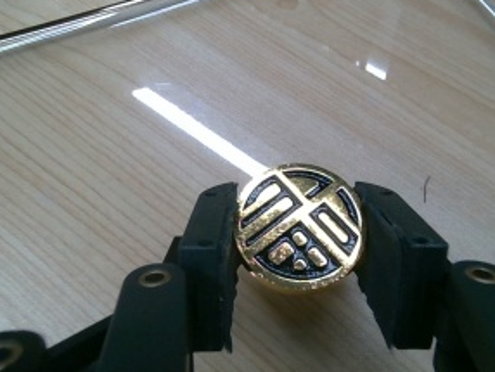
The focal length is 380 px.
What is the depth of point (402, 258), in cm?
7.0
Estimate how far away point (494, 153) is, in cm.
13.7
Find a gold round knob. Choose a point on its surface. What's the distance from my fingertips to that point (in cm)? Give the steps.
Where the fingertips would meet: at (292, 207), depth ≈ 11.2 cm
Gold round knob: at (300, 234), depth ≈ 8.7 cm
Forward = object depth − fingertip depth = 8.7 − 11.2 = -2.5 cm
Right of the fingertips ≈ 0.0 cm
Down from the fingertips ≈ 0.5 cm
Total distance = √(forward² + right² + down²) = √((-2.5)² + 0.0² + 0.5²) = 2.5 cm
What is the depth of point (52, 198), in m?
0.131
